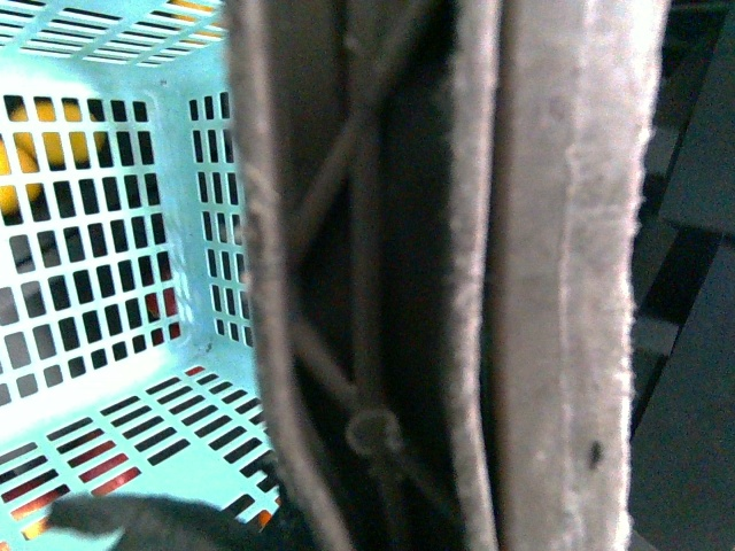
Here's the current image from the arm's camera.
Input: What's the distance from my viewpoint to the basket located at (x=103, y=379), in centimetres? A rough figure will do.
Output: 31 cm
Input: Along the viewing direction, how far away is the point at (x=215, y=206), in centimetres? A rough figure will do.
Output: 32 cm
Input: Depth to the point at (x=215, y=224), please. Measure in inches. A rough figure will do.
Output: 13 in
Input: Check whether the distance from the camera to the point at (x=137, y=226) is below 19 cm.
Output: No
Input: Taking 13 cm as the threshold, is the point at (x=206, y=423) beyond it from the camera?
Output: Yes
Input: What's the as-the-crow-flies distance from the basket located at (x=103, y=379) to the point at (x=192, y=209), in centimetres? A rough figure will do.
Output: 13 cm
